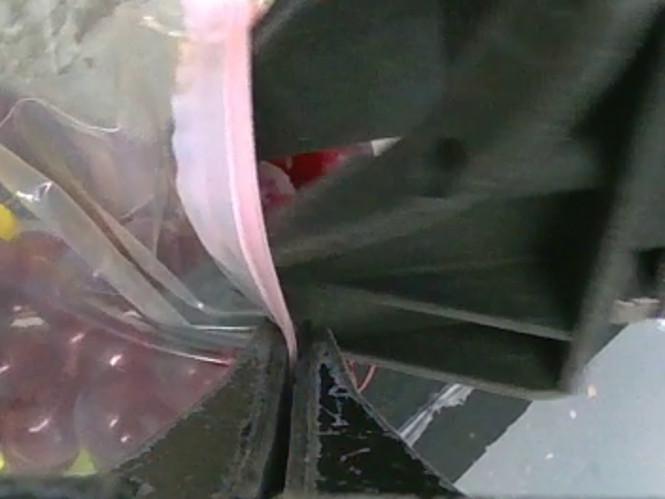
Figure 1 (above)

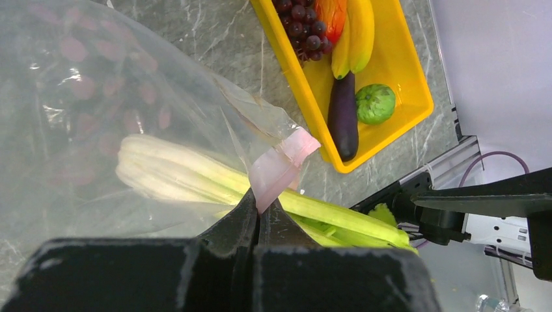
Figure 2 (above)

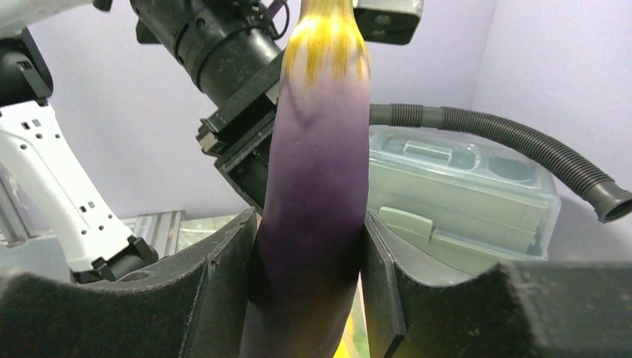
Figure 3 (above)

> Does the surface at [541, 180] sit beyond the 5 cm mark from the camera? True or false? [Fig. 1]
True
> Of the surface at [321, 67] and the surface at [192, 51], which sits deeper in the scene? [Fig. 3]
The surface at [192, 51]
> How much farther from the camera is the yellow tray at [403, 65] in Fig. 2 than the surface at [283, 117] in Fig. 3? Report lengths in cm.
41.1 cm
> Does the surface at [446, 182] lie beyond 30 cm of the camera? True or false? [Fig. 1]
False
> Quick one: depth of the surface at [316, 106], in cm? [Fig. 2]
42.3 cm
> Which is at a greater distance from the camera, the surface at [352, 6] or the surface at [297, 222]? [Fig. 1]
The surface at [352, 6]
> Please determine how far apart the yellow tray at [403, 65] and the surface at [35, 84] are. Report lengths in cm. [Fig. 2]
56.7 cm
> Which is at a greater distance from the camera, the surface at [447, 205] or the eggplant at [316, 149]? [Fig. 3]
The surface at [447, 205]
